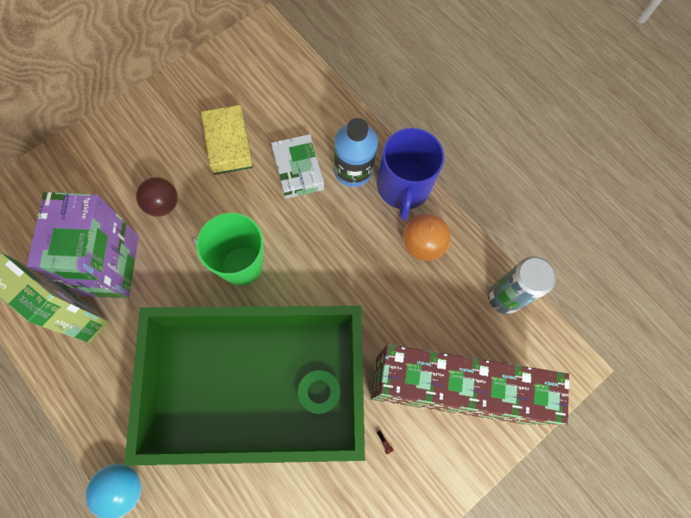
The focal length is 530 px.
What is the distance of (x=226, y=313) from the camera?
724 millimetres

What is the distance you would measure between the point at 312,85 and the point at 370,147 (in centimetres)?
22.0

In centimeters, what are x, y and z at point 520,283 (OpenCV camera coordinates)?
(22.7, 3.2, 69.3)

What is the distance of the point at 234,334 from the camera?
2.586ft

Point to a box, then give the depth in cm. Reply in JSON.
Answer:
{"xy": [471, 386], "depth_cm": 63.8}

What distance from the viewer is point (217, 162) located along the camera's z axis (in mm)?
834

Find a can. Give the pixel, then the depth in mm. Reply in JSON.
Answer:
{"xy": [522, 285], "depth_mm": 692}

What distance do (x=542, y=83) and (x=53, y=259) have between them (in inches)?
66.01

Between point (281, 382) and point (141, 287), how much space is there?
257 millimetres

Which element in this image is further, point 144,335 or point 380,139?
point 380,139

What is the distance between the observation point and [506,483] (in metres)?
1.450

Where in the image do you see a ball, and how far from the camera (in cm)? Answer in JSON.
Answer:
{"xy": [156, 197], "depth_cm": 79.0}

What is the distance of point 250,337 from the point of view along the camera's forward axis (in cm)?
78.8

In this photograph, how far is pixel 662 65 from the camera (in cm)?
187.1

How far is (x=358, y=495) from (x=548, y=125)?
1.458 metres

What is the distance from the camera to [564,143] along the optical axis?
1765 mm

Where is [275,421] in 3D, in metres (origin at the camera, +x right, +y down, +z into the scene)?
(-0.098, 0.230, 0.754)

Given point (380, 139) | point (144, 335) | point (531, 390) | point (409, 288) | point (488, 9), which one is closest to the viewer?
point (531, 390)

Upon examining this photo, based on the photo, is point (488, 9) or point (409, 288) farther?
point (488, 9)

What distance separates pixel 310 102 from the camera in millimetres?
912
